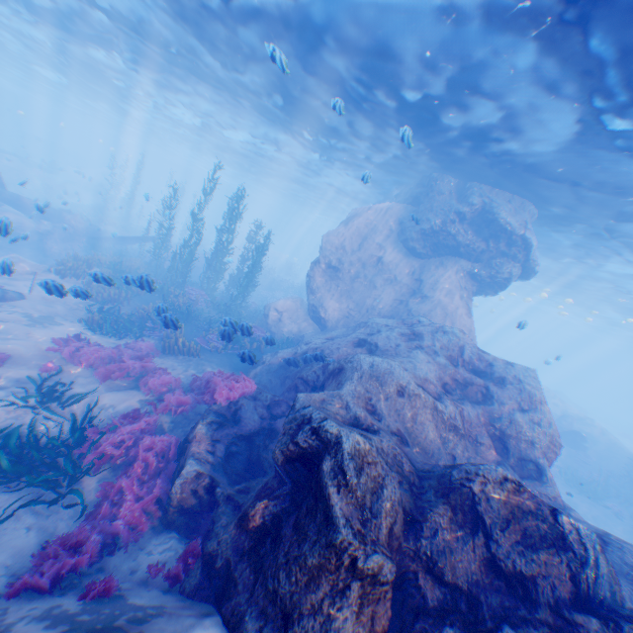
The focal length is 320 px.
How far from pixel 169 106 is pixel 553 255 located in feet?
107

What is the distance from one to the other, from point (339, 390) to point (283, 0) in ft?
38.0

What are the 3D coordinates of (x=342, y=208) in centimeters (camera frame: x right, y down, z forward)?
(327, -1352, 3950)

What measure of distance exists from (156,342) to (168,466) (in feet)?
26.4

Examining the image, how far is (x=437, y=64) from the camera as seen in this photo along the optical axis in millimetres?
9562

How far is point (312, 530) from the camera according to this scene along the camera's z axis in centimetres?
395

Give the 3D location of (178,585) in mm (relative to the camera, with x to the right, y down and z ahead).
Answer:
(-2086, 4060, 4785)

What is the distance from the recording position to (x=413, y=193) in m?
19.0

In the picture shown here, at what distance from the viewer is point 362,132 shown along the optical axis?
1617 cm

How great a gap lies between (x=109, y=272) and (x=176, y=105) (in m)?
16.5

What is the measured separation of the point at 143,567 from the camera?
5.23 m

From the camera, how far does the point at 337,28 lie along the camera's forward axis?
978 centimetres

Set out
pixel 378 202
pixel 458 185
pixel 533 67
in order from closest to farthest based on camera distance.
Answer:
pixel 533 67 < pixel 458 185 < pixel 378 202

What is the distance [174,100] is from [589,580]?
104ft

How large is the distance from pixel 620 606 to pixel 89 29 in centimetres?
2896

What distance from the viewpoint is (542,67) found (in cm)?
817

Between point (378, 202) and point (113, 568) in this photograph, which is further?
point (378, 202)

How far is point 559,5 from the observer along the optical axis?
21.5 ft

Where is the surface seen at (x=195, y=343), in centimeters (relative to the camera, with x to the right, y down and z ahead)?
(-546, 122, 1425)

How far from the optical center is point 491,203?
1554cm

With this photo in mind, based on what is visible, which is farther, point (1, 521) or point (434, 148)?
point (434, 148)

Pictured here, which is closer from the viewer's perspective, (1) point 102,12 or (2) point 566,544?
(2) point 566,544

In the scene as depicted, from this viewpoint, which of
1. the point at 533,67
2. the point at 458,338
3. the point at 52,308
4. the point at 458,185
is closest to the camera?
the point at 533,67
